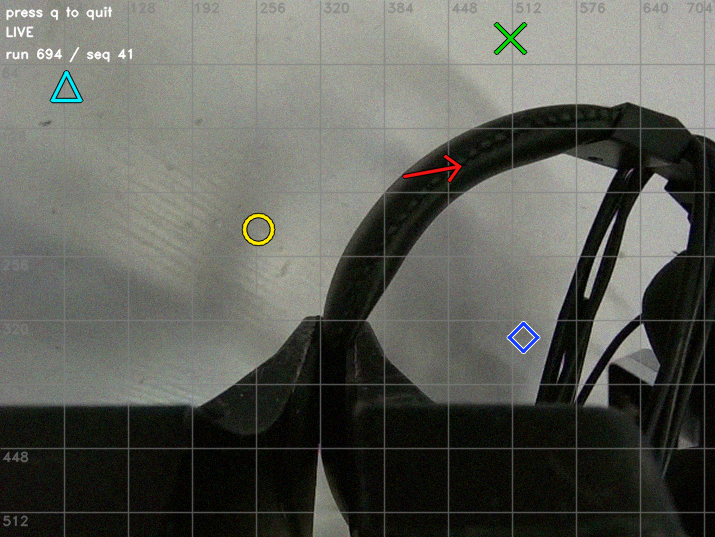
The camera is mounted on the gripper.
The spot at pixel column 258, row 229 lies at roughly 19.5 cm from the camera.
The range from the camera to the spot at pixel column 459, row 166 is 10.7 cm.
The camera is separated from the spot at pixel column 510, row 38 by 25.2 cm.
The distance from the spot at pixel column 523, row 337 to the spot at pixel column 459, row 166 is 20.3 cm.
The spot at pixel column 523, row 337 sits 28.3 cm from the camera.
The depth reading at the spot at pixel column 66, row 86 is 15.7 cm.
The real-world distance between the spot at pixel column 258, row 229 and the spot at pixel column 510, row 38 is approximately 17.5 cm.
